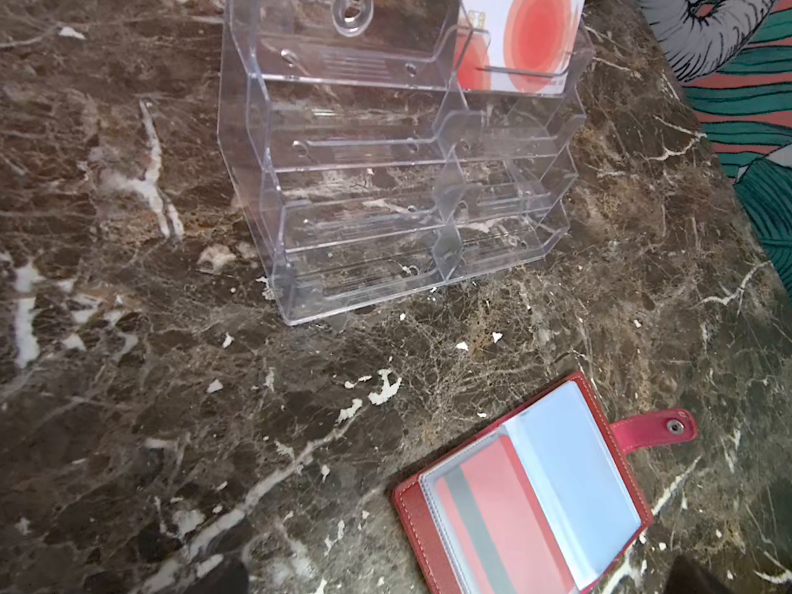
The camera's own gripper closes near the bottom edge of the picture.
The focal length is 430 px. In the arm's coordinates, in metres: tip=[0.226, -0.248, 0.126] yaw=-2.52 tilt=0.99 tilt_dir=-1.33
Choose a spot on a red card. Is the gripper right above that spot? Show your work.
Red card: pixel (488, 535)
Where the gripper would land: (314, 565)
Gap right in the image ≈ 0.083 m
Gap up in the image ≈ 0.011 m
Image right, in the arm's axes = (cos(yaw), sin(yaw)) = (cos(-2.52), sin(-2.52)) = (-0.813, -0.582)
Image up, in the arm's axes = (-sin(yaw), cos(yaw)) = (0.582, -0.813)
Move = gap right × image right + gap up × image up = 0.083 × (-0.813, -0.582) + 0.011 × (0.582, -0.813) = (-0.061, -0.057) m
Target = tip + move = (0.226, -0.248) + (-0.061, -0.057) = (0.165, -0.305) m
Distance to move = √((-0.061)² + (-0.057)²) = 0.083 m
Lined up (within 0.02 m)? 0.083 ≥ 0.02, so no
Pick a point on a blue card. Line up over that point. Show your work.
Blue card: pixel (574, 470)
Where the gripper would land: (314, 565)
Gap right in the image ≈ 0.147 m
Gap up in the image ≈ 0.044 m
Image right, in the arm's axes = (cos(yaw), sin(yaw)) = (cos(-2.52), sin(-2.52)) = (-0.813, -0.582)
Image up, in the arm's axes = (-sin(yaw), cos(yaw)) = (0.582, -0.813)
Move = gap right × image right + gap up × image up = 0.147 × (-0.813, -0.582) + 0.044 × (0.582, -0.813) = (-0.094, -0.121) m
Target = tip + move = (0.226, -0.248) + (-0.094, -0.121) = (0.132, -0.369) m
Distance to move = √((-0.094)² + (-0.121)²) = 0.153 m
Lined up before moving (within 0.02 m)? 0.153 ≥ 0.02, so no
